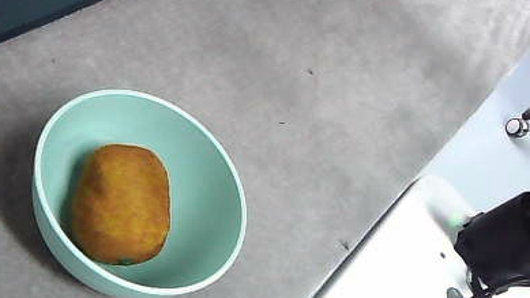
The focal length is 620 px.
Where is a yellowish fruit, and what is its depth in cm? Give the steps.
Position in the image: (120, 202)
Opposite edges: (120, 144), (120, 264)
Span in pixels = 264 − 144 = 120 px
True span ≈ 6.7 cm
Distance = focal length × true span ÷ span in pixels = 620 × 6.7 ÷ 120 = 34.6 cm
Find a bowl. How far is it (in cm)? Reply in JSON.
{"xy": [217, 207], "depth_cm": 36.5}
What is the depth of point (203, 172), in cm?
37.1
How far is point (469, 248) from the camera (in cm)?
50.9
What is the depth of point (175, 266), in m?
0.354
